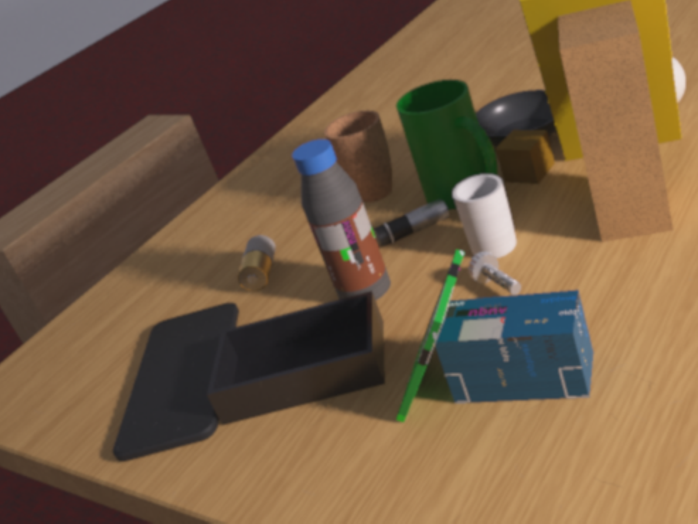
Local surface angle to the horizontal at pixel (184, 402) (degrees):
0°
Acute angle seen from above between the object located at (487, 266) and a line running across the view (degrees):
63°
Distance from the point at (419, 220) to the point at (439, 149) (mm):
63 millimetres
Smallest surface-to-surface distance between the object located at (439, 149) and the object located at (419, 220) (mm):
4 millimetres
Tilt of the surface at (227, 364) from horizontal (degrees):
89°
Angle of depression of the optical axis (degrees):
31°
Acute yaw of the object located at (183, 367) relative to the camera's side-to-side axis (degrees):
90°
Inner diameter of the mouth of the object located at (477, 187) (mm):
34 millimetres
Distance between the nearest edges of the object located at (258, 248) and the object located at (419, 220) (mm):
93 millimetres
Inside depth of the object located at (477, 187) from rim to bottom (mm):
51 millimetres
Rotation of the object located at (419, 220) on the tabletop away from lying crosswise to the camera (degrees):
17°
